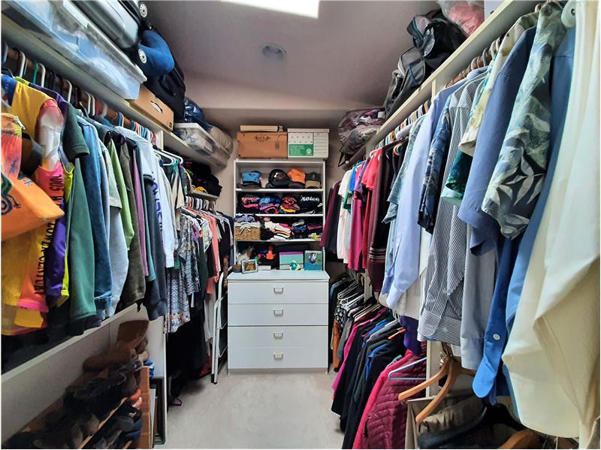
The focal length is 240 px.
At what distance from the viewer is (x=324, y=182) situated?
227 cm

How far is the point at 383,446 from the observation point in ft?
3.15

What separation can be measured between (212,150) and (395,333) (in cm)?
191

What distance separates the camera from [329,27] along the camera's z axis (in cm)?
146

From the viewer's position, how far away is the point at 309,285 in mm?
1963

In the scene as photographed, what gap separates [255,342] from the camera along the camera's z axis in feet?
6.37

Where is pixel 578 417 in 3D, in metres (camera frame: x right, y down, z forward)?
(0.44, 0.30, 0.38)

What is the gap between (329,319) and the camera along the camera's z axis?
226cm

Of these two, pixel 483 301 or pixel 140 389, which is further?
pixel 140 389

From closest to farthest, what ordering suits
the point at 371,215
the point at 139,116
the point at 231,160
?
the point at 371,215 < the point at 139,116 < the point at 231,160

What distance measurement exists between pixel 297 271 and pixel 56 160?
5.95ft

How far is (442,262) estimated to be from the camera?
0.60 m

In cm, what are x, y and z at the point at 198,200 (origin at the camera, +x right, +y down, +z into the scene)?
(-82, -19, 196)

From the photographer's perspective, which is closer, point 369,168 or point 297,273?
point 369,168

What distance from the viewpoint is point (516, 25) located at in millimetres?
499

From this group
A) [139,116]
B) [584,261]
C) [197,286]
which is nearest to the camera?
[584,261]

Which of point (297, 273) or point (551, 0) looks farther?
point (297, 273)

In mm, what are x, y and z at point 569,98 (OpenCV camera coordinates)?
(421, -199, 382)

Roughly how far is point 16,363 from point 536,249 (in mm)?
1208

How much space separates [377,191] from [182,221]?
3.51 ft

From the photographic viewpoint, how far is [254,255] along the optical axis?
240 centimetres

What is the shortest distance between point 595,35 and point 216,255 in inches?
72.8

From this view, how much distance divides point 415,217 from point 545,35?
1.43ft
